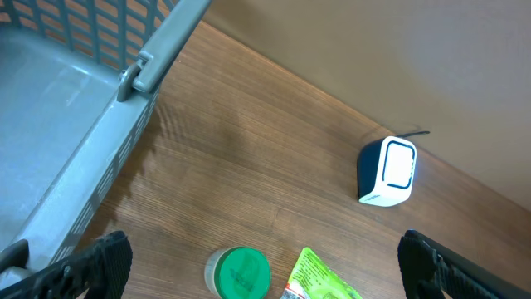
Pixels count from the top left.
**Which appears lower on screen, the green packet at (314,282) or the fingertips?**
the green packet at (314,282)

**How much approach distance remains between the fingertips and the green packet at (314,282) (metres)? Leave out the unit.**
0.211

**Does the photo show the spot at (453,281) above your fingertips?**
no

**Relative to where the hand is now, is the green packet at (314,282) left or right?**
right

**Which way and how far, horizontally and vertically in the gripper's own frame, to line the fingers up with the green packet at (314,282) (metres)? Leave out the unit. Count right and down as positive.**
0.075, 0.294

